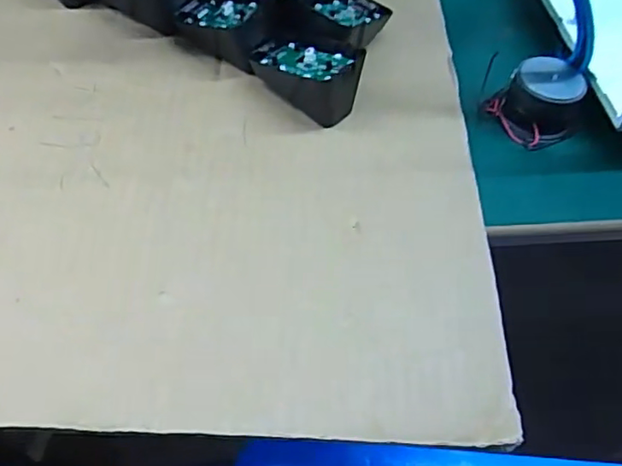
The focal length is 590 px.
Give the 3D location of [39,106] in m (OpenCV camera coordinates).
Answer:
(-0.167, -0.078, 0.363)

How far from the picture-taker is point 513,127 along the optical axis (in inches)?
15.11

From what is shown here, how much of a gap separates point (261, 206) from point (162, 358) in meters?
0.102

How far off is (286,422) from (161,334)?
74 millimetres

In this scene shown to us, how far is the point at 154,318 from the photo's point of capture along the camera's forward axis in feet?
0.943

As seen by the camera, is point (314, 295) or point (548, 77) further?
point (548, 77)

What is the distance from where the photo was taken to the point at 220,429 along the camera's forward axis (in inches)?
10.10

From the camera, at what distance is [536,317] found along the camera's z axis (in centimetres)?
93.6

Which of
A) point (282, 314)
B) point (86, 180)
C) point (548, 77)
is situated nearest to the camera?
point (282, 314)

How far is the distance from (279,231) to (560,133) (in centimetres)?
19.9

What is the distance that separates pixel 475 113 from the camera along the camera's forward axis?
1.282ft

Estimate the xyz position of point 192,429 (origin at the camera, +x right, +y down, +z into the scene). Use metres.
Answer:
(-0.051, 0.086, 0.256)

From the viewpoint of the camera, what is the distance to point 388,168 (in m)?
0.354

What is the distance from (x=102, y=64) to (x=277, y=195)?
0.515 feet

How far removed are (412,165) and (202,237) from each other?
13.3cm

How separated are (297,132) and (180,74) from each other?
0.092 m

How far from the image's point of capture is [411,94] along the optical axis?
38.8 centimetres

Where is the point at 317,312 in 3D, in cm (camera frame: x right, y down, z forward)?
(0.3, 4.0, 29.8)

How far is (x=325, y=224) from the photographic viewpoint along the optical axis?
1.082ft

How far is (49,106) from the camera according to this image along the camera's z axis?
361mm

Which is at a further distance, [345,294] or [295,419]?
[345,294]

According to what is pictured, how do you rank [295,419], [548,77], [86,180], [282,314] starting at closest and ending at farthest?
[295,419] < [282,314] < [86,180] < [548,77]
